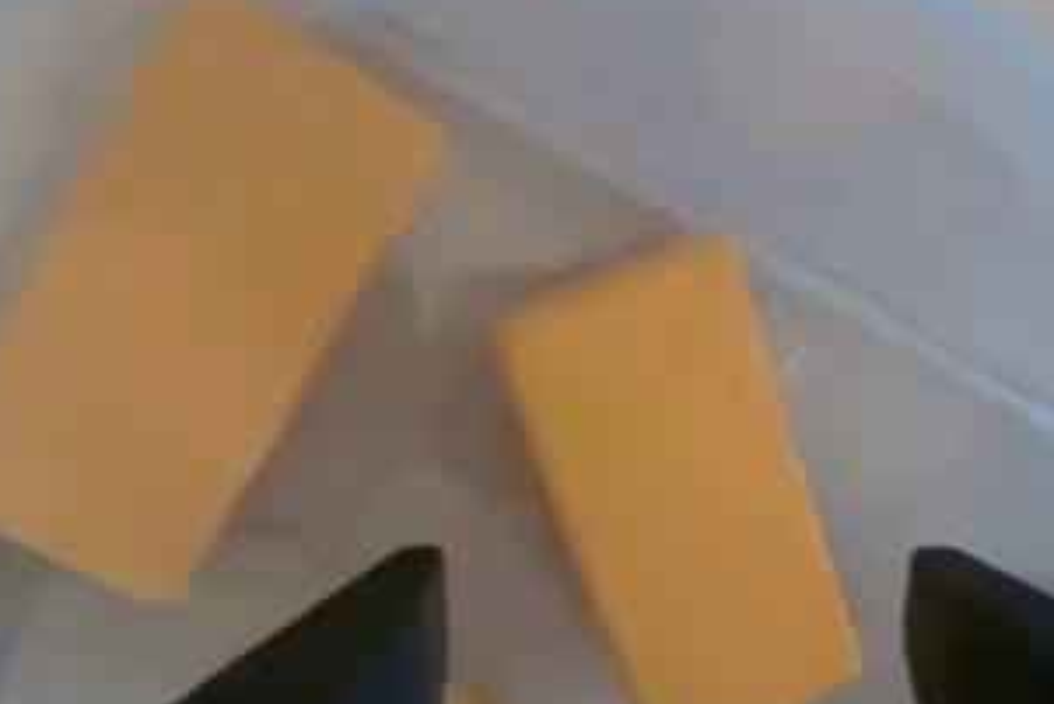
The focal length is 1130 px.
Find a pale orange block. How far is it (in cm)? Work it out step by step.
Pixel: (257, 166)
Endpoints: (31, 543), (326, 55)
Apparent span = √((326 - 31)² + (543 - 55)²) = 570 px
Actual span ≈ 5.5 cm
Distance from the camera = focal length × actual span / apparent span = 1130 × 5.5 / 570 = 10.9 cm
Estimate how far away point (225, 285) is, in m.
0.110
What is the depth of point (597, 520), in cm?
12.4
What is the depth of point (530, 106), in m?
0.138
